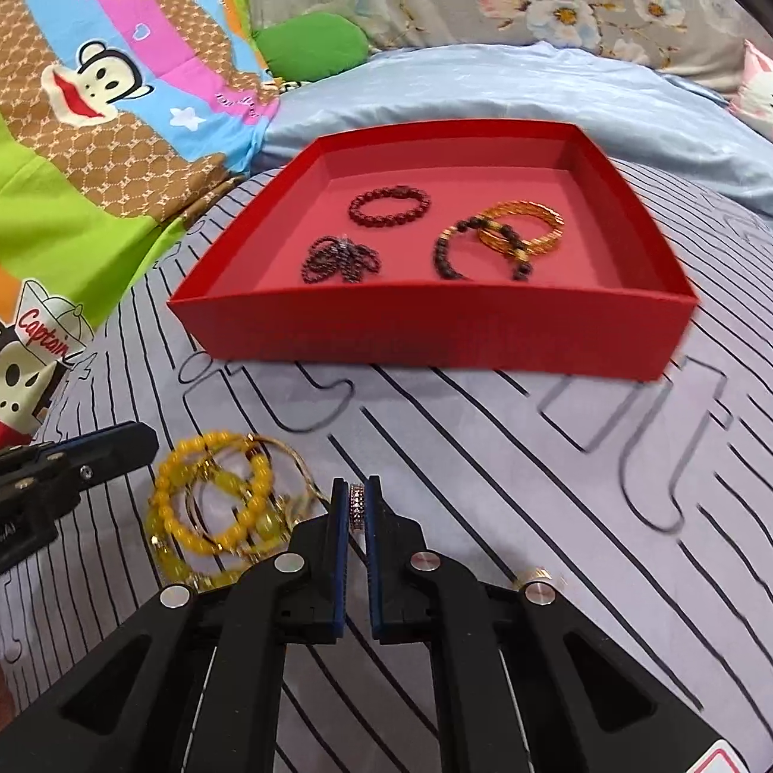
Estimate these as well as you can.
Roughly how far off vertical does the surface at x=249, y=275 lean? 4°
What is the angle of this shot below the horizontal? 54°
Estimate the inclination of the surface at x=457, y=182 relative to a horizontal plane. 0°
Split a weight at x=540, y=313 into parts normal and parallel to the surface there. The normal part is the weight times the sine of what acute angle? 1°
